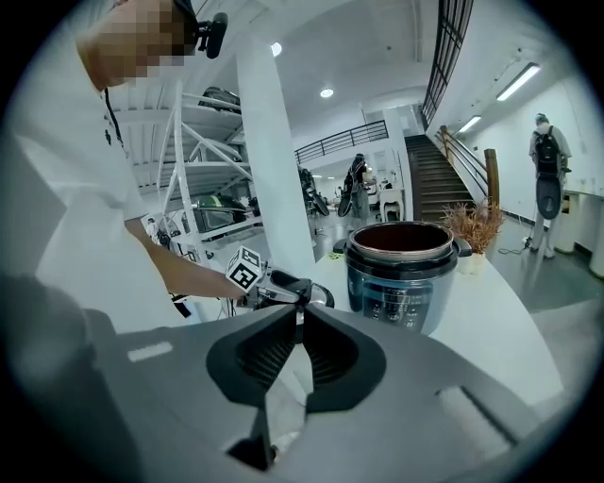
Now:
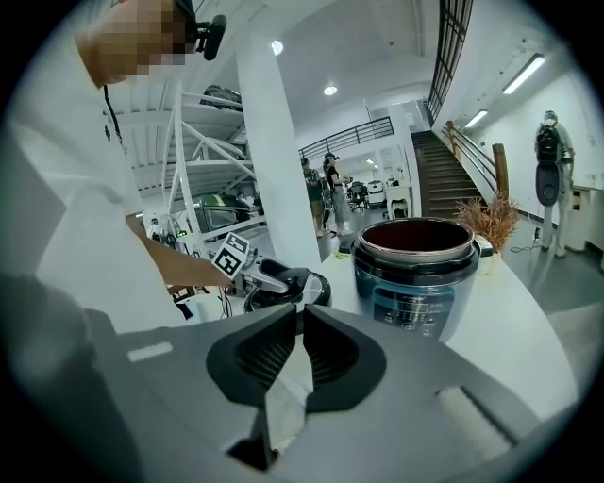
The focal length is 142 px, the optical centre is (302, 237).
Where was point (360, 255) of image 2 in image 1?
[351, 254]
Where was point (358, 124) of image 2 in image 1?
[353, 126]
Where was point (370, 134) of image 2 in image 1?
[365, 137]
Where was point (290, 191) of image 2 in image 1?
[286, 193]
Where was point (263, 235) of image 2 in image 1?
[259, 236]
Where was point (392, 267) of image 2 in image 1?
[379, 265]
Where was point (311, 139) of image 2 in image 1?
[307, 140]
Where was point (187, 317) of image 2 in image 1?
[185, 316]
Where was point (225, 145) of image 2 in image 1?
[222, 147]
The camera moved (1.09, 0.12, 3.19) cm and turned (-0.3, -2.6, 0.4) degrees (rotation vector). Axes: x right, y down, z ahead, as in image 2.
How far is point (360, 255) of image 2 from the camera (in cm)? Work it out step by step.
Match in image 1: (351, 254)
Lens distortion: small
Corrected for the turn = (351, 254) rotated by (0.3, 2.6, -0.4) degrees = (358, 253)
Parallax in x = 358 - 360 = -2 px, too small to triangulate
Depth by eye: about 23.5 cm
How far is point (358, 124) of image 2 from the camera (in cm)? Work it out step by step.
Match in image 1: (353, 126)
Lens distortion: too large to triangulate
Depth by eye: about 501.5 cm
